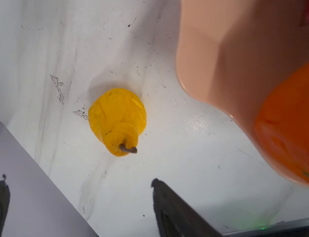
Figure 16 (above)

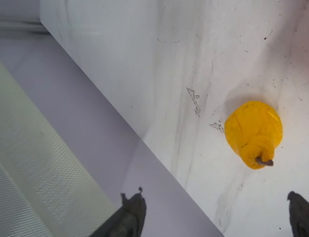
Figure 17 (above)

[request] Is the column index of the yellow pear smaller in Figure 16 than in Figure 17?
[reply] yes
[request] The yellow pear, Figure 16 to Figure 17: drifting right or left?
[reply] right
